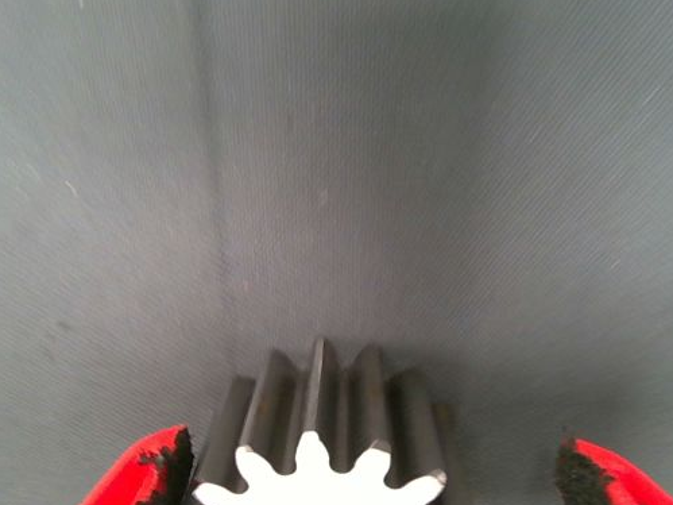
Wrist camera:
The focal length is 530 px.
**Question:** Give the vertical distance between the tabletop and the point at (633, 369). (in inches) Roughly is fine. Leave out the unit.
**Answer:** 0

